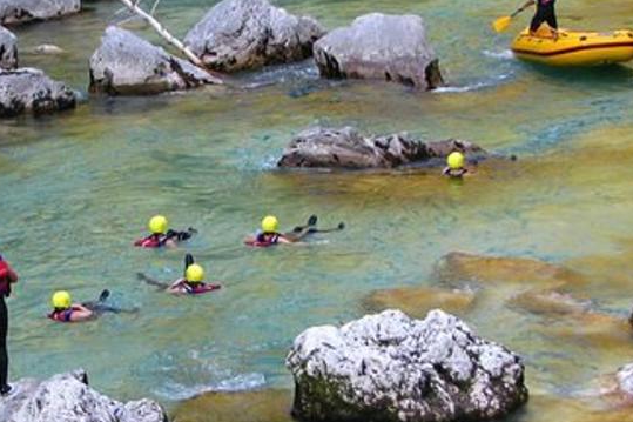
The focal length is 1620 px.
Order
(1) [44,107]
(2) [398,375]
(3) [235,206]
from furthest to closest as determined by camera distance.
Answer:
(1) [44,107]
(3) [235,206]
(2) [398,375]

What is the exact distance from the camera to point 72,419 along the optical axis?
12305 mm

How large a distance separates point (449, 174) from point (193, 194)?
333cm

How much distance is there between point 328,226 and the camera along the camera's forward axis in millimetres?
19406

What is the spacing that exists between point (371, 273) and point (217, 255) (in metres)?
1.89

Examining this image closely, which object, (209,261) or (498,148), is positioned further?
(498,148)

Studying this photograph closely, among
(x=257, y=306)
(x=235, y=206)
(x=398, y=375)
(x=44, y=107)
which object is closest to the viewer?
(x=398, y=375)

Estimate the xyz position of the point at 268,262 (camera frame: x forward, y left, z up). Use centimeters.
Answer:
(1810, 54, -58)

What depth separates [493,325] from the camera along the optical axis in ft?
52.2

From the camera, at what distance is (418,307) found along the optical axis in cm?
1644

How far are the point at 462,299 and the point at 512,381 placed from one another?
2.88 meters

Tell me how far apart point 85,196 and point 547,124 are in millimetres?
7145

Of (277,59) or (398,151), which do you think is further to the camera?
(277,59)

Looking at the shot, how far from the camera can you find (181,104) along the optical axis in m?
26.1

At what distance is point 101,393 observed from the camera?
1442 cm

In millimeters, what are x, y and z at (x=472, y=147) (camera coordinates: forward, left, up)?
(22434, -2121, 864)

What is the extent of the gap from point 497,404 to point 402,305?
9.88 ft

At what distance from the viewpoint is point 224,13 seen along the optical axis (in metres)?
28.6

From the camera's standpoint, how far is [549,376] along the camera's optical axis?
14638mm

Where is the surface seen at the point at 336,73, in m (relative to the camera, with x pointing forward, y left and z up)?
(27.38, -0.33, 2.31)

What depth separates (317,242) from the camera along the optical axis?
61.6 ft

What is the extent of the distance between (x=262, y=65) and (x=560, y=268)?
1177 centimetres
